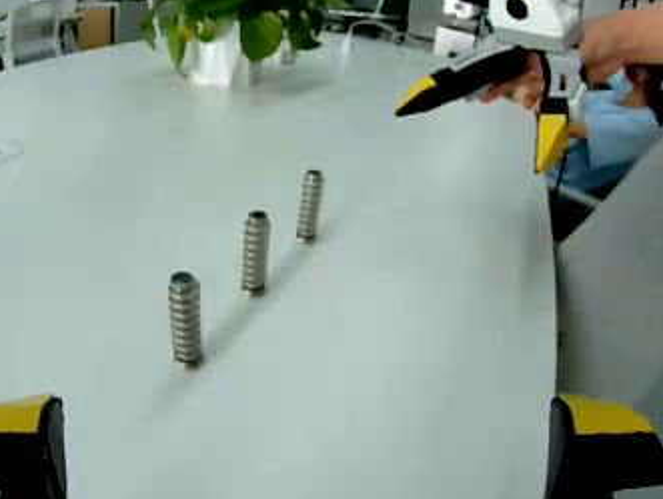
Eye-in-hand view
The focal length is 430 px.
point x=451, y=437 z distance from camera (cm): 20.5
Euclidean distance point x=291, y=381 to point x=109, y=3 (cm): 498.6
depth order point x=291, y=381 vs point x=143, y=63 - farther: point x=143, y=63
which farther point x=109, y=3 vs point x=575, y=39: point x=109, y=3
